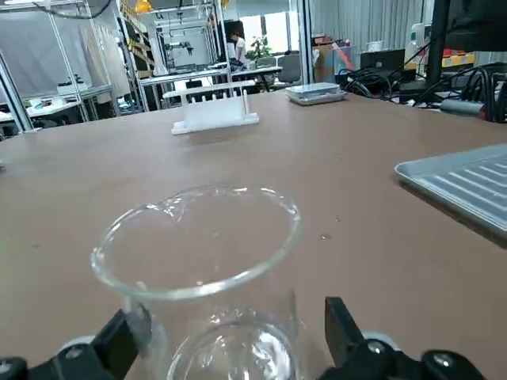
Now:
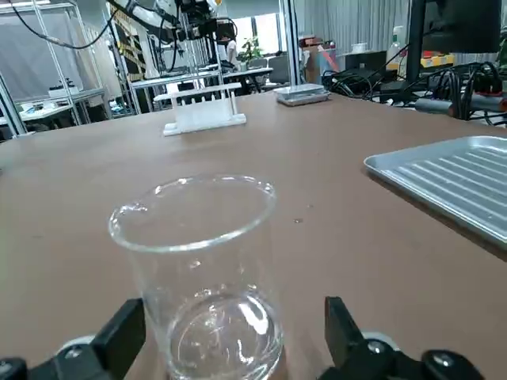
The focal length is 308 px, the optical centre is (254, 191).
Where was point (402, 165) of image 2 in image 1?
[437, 174]
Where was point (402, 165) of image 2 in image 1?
[437, 173]
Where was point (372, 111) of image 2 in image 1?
[393, 112]
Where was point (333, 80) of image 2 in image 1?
[349, 79]
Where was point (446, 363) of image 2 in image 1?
on the gripper
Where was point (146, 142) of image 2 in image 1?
[153, 142]
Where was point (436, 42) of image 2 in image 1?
[460, 40]
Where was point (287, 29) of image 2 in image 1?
[301, 27]
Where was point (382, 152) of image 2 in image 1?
[413, 158]
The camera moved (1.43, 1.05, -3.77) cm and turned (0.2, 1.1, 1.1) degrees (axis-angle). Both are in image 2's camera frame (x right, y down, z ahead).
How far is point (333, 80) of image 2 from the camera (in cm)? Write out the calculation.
Same point in image 1: (349, 79)
Lens distortion: small
Corrected for the turn = (349, 79) rotated by (-0.2, -1.1, -1.1) degrees = (340, 79)
Parallax in x = 340 - 333 = 7 px, too small to triangulate
Depth ≈ 109.1 cm
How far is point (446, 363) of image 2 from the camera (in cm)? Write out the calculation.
Same point in image 1: it moves with the camera, so can't triangulate
Depth ≈ 8.7 cm
